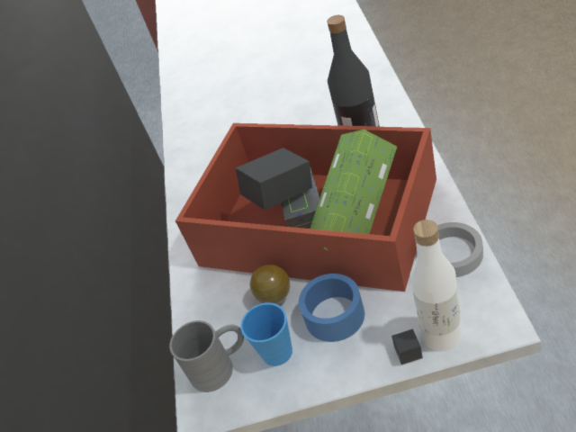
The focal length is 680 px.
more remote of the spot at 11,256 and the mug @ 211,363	the spot at 11,256
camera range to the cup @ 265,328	1.052 m
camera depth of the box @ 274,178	1.117 m
